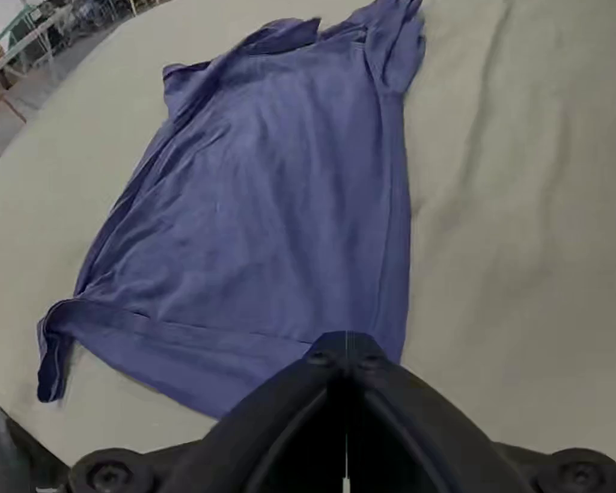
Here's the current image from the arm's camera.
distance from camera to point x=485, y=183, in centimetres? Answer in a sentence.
The z-distance from the camera to point x=485, y=183 is 25.6 centimetres.
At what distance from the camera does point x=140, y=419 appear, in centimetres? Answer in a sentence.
Relative to the camera, point x=140, y=419 sits at a depth of 26.0 centimetres.
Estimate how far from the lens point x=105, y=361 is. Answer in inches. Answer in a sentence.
Measured from the camera, point x=105, y=361 is 11.6 inches away.
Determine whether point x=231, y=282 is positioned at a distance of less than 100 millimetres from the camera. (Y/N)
N
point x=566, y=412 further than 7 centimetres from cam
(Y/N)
Y
